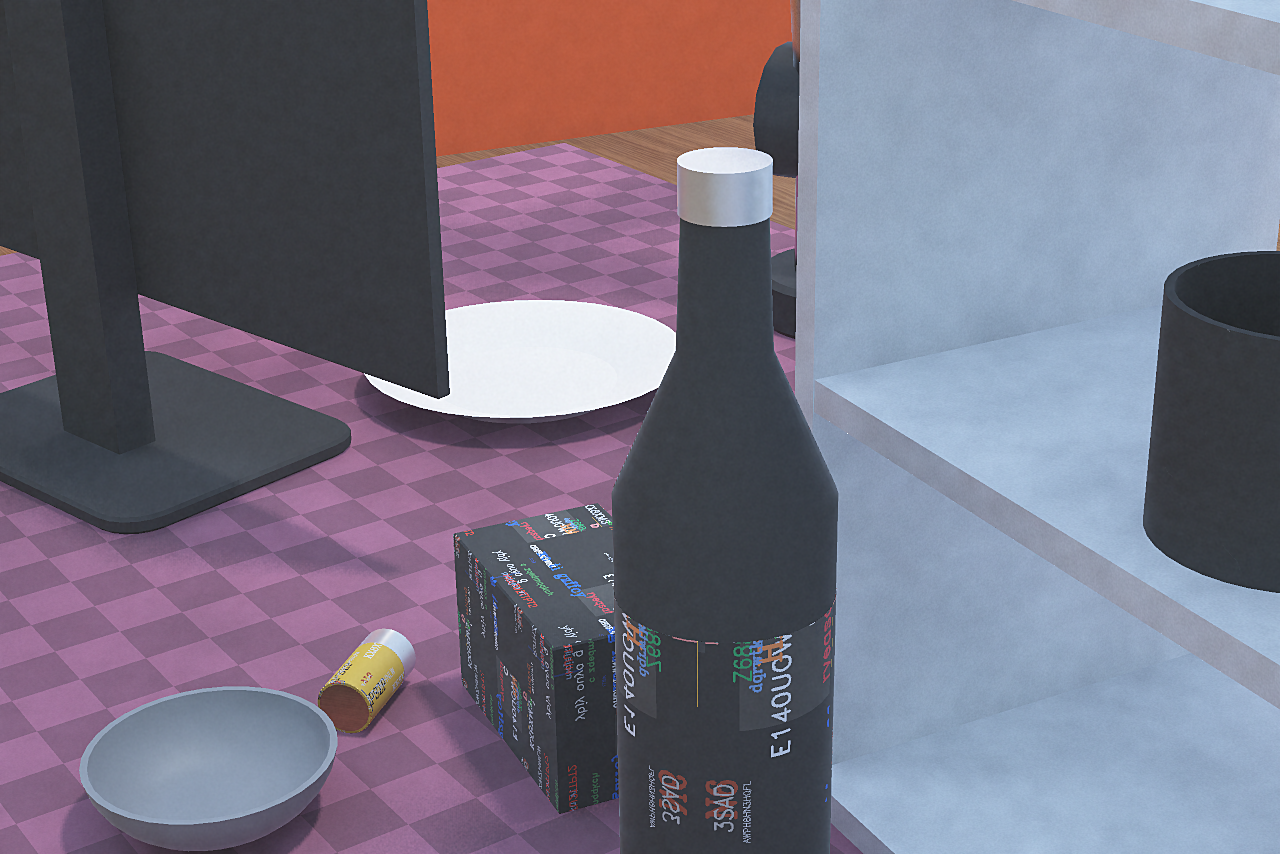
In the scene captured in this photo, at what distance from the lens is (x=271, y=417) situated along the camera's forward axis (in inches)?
47.13

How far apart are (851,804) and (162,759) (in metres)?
0.291

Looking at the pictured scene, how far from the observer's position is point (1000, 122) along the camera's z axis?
0.762m

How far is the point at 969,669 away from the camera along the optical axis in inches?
33.68

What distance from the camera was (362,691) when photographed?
0.881m

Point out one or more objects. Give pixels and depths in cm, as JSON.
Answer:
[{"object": "bowl", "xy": [209, 766], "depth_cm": 86.0}, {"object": "box", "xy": [545, 646], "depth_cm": 80.7}]

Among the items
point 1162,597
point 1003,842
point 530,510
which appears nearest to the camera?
point 1162,597

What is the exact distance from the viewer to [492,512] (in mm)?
1096

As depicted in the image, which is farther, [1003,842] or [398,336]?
[398,336]

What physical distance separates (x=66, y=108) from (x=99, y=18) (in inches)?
2.01

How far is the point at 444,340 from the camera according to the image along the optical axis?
0.978 m

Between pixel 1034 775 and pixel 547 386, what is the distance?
50.5 cm

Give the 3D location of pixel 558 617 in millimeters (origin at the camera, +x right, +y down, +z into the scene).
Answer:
(-33, 78, 823)

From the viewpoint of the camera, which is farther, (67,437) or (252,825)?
(67,437)

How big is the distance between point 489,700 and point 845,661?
6.61 inches

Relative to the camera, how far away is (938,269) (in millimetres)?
773

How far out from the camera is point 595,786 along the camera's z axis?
0.833 meters

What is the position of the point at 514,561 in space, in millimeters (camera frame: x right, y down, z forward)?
(-54, 58, 870)
